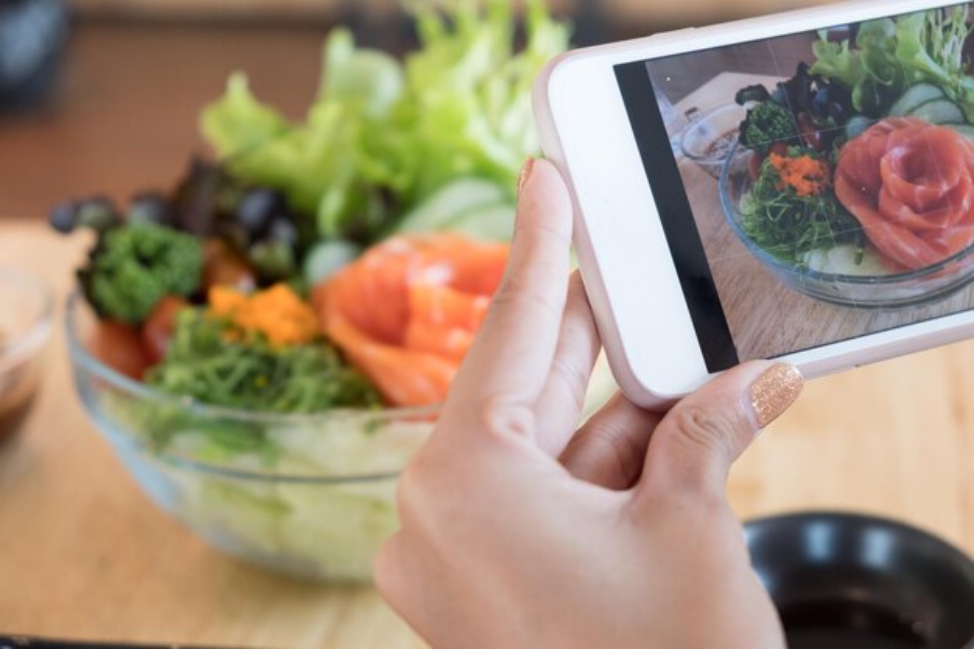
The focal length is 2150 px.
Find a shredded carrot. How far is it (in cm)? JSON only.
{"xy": [266, 313], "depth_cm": 85.9}
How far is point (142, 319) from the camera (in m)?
0.895
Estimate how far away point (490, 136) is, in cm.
97.3
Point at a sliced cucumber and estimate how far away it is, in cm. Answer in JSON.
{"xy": [453, 204], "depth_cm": 94.5}
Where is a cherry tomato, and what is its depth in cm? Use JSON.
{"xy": [161, 327], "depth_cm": 88.8}
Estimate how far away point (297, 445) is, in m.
0.803
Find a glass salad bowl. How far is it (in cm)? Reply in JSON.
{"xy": [262, 466], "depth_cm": 81.0}
